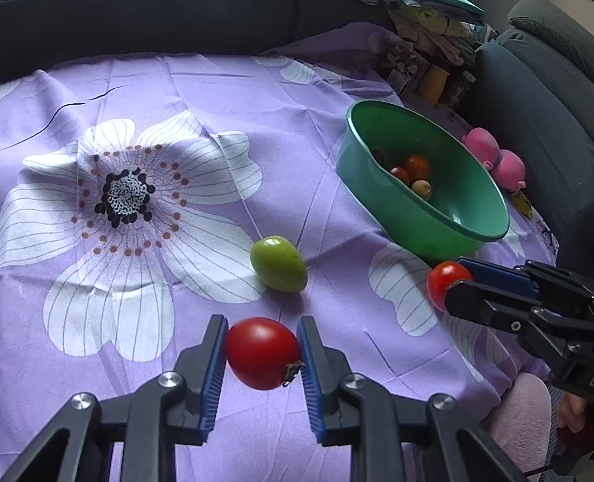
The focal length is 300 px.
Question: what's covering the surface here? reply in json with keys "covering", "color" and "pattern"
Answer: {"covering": "cloth", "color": "purple", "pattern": "large white flowers"}

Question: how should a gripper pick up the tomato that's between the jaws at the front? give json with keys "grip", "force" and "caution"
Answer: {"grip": "close both jaws evenly around its sides", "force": "gentle", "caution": "don't squeeze hard, it could bruise or burst"}

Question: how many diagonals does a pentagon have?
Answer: five diagonals

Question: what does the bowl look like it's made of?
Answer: probably plastic

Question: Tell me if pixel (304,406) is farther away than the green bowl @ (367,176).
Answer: no

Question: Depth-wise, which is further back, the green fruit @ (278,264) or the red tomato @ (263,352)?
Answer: the green fruit

